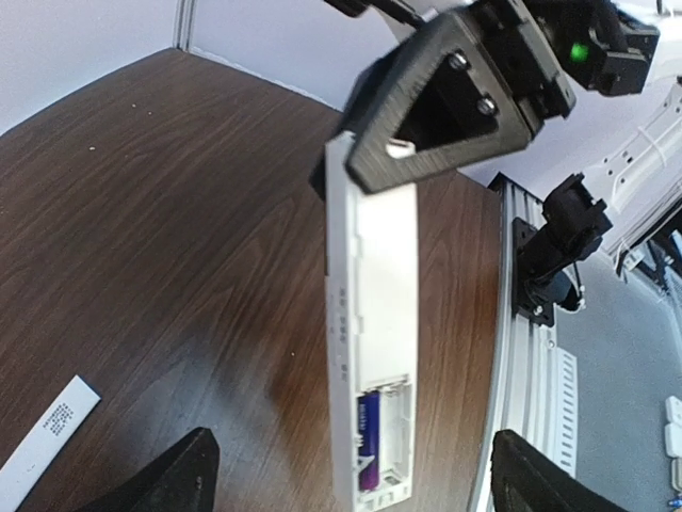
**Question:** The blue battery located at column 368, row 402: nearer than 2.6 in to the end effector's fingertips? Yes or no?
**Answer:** Yes.

